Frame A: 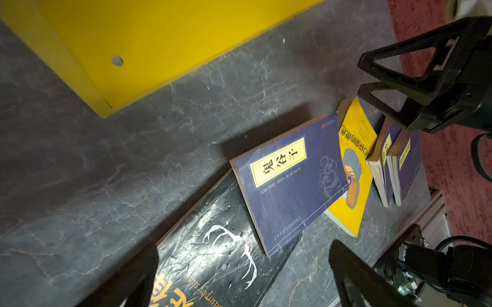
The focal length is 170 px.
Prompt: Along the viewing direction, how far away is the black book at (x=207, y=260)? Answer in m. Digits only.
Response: 0.195

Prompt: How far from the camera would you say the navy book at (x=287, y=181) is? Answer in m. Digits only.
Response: 0.239

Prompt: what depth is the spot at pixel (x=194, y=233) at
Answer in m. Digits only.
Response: 0.191

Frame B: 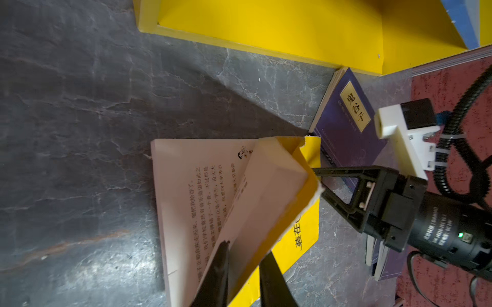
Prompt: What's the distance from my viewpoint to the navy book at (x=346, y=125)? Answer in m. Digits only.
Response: 0.302

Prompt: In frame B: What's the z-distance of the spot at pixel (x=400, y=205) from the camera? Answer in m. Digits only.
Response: 0.159

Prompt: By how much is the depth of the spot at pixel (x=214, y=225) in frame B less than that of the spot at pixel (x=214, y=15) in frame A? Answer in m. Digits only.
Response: 0.071

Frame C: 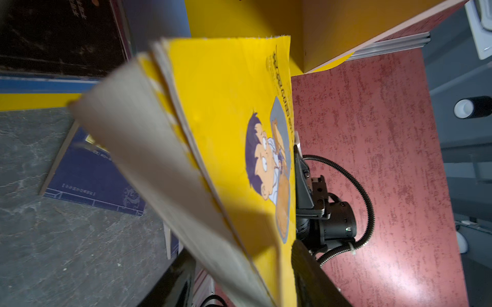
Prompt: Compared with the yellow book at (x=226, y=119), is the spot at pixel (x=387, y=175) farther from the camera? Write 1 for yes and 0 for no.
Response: 1

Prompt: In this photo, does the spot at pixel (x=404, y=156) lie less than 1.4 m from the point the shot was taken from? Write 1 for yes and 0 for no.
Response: 1

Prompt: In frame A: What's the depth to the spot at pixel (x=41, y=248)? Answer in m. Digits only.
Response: 0.147

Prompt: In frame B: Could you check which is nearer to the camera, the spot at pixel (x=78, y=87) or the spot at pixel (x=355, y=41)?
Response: spot at pixel (x=78, y=87)

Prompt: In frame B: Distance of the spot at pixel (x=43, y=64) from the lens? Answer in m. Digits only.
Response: 0.107

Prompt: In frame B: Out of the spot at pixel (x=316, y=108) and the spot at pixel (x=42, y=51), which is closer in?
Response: spot at pixel (x=42, y=51)

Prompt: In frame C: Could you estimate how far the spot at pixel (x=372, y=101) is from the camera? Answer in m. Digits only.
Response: 0.700

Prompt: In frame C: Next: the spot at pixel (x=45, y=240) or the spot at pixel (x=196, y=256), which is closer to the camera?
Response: spot at pixel (x=196, y=256)

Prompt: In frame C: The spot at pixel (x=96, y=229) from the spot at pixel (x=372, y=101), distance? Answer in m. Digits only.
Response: 0.925

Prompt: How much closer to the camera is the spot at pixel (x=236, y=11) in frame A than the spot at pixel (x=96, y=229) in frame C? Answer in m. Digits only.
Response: 0.047

